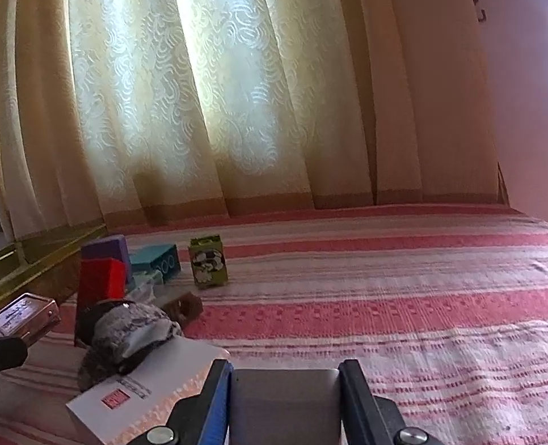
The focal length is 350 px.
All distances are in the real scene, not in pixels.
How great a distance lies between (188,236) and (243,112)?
0.229 meters

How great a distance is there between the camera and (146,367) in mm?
151

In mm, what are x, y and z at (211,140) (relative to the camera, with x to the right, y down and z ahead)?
(-111, -150, 608)

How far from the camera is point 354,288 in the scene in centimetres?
28.2

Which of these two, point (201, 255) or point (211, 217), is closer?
point (201, 255)

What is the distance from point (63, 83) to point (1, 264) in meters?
0.370

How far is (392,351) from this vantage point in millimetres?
185

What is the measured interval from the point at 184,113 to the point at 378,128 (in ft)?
1.074

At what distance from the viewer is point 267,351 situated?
0.202 m

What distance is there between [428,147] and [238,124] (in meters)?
0.328

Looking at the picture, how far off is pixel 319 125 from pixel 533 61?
508 millimetres

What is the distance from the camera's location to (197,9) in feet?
1.828

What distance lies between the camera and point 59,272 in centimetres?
32.3

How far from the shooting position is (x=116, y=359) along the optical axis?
0.481 feet

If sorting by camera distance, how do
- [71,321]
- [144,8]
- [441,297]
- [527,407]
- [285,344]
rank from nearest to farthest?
[527,407]
[285,344]
[441,297]
[71,321]
[144,8]

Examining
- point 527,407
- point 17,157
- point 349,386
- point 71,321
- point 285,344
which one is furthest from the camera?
point 17,157

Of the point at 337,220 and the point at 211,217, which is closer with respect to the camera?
the point at 337,220

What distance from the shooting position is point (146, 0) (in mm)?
518

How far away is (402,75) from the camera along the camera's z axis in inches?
20.47

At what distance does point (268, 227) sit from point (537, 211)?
1.909 ft

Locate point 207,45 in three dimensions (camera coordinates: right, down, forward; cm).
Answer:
(-12.1, -32.8, 57.1)

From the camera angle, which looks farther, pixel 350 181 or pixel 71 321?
pixel 350 181

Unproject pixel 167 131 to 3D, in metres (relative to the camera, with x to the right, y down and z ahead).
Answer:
(-0.188, -0.167, 0.588)
